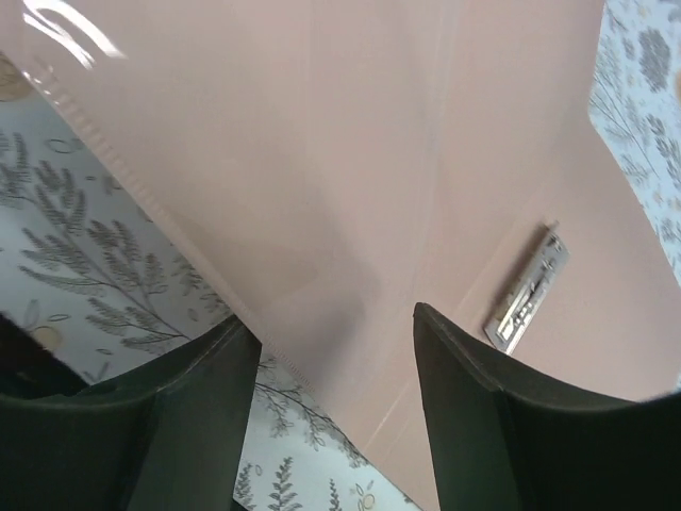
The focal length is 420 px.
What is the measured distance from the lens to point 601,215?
0.335 m

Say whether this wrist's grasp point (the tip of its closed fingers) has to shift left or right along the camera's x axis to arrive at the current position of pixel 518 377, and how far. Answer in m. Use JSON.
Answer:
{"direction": "right", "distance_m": 0.037}

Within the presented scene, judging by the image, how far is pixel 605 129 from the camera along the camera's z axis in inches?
13.47

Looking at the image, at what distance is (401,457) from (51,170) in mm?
218

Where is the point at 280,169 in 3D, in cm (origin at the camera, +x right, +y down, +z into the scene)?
(-2.9, -4.4, 20.3)

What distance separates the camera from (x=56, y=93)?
16.0 cm

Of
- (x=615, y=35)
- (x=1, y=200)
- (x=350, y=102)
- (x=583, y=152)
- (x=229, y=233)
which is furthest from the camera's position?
(x=615, y=35)

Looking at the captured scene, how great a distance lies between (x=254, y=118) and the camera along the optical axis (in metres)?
0.197

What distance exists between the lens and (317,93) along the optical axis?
21.3cm

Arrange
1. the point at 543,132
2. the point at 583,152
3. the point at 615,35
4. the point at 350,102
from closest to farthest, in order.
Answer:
the point at 350,102 < the point at 543,132 < the point at 583,152 < the point at 615,35

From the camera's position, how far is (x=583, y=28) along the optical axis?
12.93 inches

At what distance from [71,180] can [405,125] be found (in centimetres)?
16.9

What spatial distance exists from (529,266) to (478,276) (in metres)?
0.048

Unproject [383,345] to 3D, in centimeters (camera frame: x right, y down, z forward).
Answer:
(2.3, 4.7, 22.9)

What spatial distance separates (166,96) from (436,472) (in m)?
0.177

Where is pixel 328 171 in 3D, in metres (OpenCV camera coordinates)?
(-0.006, -0.045, 0.216)

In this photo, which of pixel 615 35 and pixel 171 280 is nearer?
pixel 171 280

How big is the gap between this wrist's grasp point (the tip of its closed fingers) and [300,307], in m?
0.061

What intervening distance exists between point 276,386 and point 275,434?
23 millimetres

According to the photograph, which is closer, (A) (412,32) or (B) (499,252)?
(A) (412,32)

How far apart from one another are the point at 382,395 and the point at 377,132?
144mm

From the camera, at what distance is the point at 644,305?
0.363 metres

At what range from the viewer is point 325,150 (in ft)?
0.705

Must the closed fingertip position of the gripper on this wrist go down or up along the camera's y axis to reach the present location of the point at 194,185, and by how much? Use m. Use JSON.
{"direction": "up", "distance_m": 0.052}

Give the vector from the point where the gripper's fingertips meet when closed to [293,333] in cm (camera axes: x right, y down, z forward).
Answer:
(-2.2, 1.7, 5.5)

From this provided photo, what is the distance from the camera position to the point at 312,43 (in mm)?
210

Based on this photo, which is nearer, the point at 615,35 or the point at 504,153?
the point at 504,153
